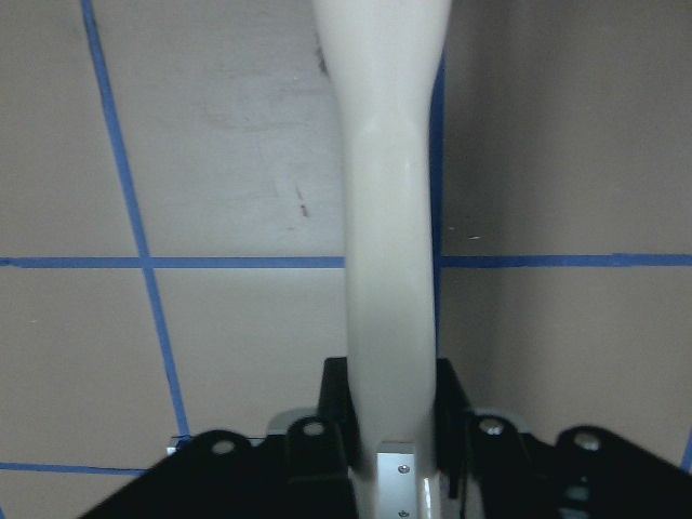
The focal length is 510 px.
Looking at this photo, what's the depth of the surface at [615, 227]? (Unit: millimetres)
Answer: roughly 383 millimetres
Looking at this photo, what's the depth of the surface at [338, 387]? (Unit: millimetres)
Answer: roughly 132 millimetres
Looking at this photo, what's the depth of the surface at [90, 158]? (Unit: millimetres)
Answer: roughly 385 millimetres
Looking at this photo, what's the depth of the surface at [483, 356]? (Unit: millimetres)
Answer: roughly 437 millimetres
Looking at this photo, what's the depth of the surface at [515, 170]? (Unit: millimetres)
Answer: roughly 370 millimetres
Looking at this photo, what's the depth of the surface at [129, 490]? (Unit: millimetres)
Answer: roughly 91 millimetres
